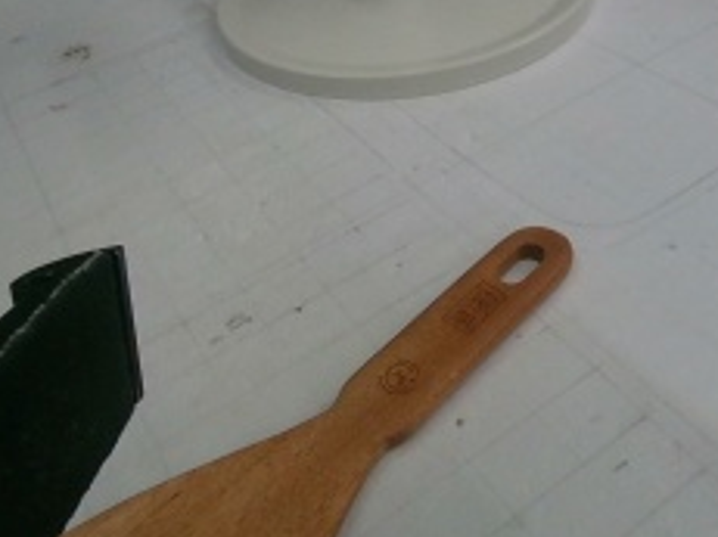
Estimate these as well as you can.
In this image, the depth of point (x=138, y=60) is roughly 36.8 cm.
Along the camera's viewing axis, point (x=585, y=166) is 25.9 cm out.
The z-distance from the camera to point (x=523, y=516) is 17.4 cm.
